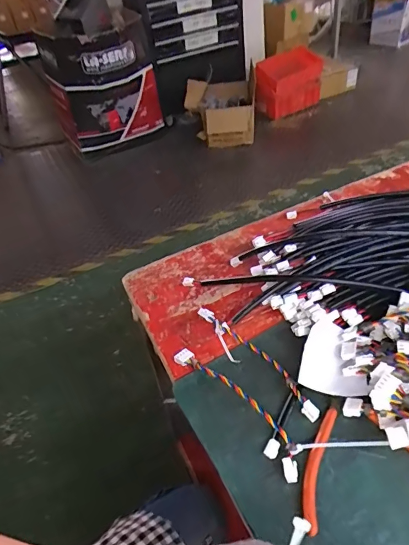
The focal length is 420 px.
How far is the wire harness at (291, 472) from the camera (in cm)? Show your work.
Edge pixels: (182, 349), (297, 474)
Physical size ≈ 15.9 cm
Size in pixels = √((297 - 182)² + (474 - 349)²) = 170 px
Distance from the camera = focal length × physical size / size in pixels = 420 × 15.9 / 170 = 39.3 cm
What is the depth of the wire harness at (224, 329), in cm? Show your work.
Edge pixels: (198, 315), (318, 409)
Physical size ≈ 15.5 cm
Size in pixels = √((318 - 198)² + (409 - 315)²) = 152 px
Distance from the camera = focal length × physical size / size in pixels = 420 × 15.5 / 152 = 42.8 cm
